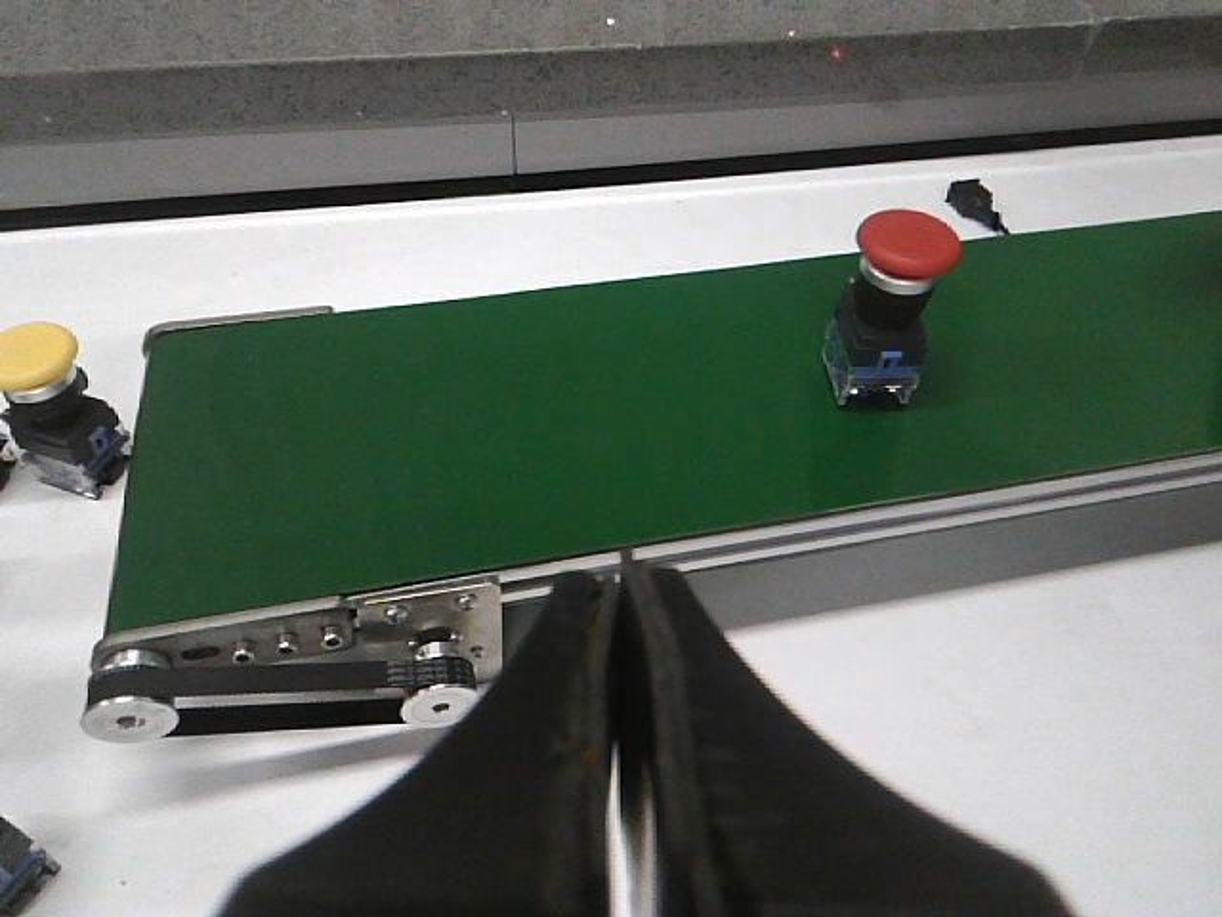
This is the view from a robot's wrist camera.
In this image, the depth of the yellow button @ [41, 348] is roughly 38.5 cm.
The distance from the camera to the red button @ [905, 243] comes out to 33.5 cm.
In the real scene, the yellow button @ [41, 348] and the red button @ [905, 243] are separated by 34.3 cm, point to point.
